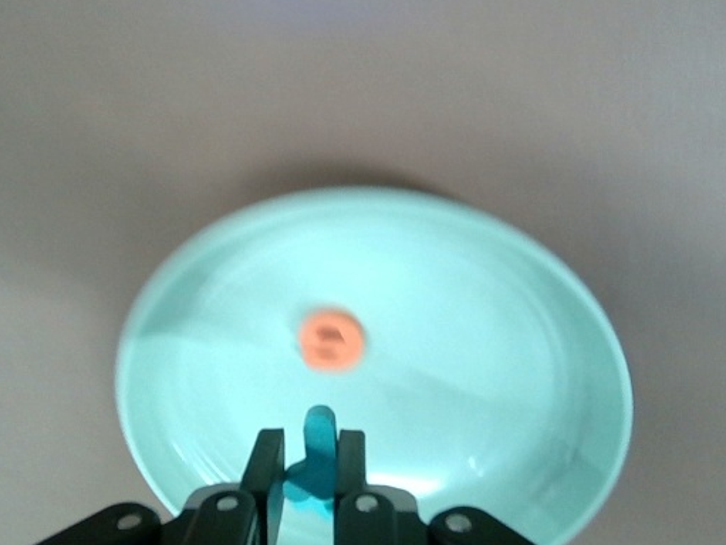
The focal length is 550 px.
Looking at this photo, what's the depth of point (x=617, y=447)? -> roughly 20.9 cm
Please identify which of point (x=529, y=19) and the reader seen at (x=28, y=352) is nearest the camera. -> not in view
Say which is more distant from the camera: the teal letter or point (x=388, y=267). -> point (x=388, y=267)
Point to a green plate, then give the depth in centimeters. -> (x=516, y=348), 21.7 cm
